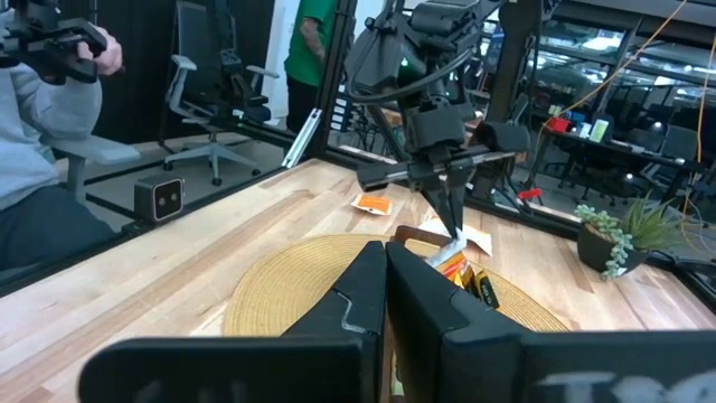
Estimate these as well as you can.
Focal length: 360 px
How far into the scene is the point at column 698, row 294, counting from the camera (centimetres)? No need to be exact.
It's 57 centimetres away.
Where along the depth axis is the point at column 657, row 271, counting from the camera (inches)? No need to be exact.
The point at column 657, row 271 sits about 25 inches away.
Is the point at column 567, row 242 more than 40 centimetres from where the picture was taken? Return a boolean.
True
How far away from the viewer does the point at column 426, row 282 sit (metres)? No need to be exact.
Its depth is about 0.08 metres.
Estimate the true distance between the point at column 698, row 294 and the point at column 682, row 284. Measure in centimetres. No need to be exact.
It's about 4 centimetres.
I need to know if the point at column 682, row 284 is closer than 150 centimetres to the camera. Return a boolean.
True
